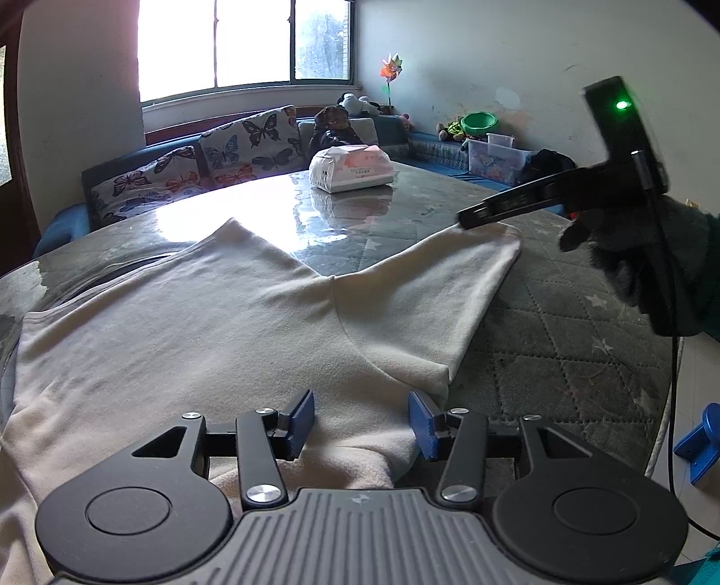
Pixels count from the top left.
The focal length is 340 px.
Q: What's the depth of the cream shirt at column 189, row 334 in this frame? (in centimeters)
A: 22.2 cm, roughly.
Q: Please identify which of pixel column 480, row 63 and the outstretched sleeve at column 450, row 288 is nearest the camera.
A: The nearer one is the outstretched sleeve at column 450, row 288.
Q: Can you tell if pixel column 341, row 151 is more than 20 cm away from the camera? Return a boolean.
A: true
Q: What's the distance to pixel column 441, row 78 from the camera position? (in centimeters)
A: 205.4 cm.
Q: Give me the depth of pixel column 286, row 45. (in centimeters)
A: The camera is 216.2 cm from pixel column 286, row 45.
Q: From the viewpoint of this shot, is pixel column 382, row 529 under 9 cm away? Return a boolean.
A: true
